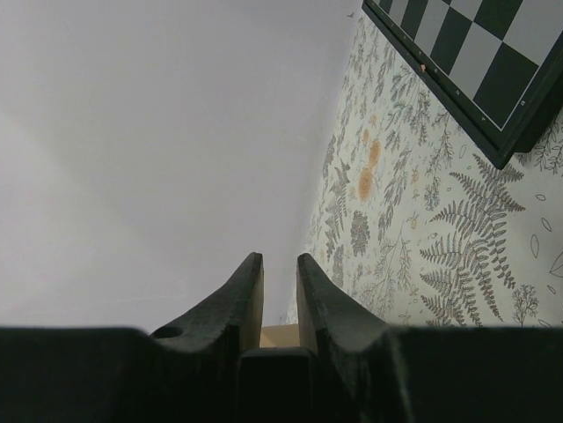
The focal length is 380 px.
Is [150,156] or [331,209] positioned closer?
[331,209]

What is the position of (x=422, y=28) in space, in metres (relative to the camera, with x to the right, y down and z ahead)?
(0.111, -0.143, 0.297)

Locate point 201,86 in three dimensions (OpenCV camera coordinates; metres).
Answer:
(-0.122, -0.189, 0.579)

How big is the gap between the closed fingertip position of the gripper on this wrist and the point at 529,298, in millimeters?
150

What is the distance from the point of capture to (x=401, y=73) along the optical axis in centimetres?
37.5

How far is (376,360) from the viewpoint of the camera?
37 millimetres

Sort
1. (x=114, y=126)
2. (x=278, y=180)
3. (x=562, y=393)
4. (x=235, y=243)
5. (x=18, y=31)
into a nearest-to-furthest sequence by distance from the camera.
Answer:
(x=562, y=393) < (x=18, y=31) < (x=114, y=126) < (x=278, y=180) < (x=235, y=243)

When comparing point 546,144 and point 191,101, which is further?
point 191,101

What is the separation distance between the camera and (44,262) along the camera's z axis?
750 millimetres

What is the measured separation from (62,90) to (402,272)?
540mm

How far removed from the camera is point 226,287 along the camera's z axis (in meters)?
0.107

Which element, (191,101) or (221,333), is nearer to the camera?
(221,333)

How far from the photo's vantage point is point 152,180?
66.6 cm

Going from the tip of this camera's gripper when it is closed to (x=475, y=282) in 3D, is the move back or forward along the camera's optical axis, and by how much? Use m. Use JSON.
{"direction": "forward", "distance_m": 0.101}

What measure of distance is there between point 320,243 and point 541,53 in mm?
465

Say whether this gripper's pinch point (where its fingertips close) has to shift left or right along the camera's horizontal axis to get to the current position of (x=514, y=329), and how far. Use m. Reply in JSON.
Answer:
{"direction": "right", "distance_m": 0.021}

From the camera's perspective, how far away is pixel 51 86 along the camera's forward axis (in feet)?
1.834

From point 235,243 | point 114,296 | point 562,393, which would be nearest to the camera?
point 562,393

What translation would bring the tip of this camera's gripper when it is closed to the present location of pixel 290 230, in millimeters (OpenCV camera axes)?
(19, 18, 621)

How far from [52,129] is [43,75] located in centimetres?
8.4

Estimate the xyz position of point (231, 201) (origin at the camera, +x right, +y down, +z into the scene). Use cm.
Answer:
(-9.3, -1.9, 71.2)

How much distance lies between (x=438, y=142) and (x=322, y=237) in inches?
13.27

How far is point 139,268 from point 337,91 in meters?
0.524

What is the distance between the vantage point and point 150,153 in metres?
0.637

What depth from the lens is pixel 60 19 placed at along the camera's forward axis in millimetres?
510

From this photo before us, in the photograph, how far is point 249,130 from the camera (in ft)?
2.072

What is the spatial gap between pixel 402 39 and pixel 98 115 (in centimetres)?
46.7
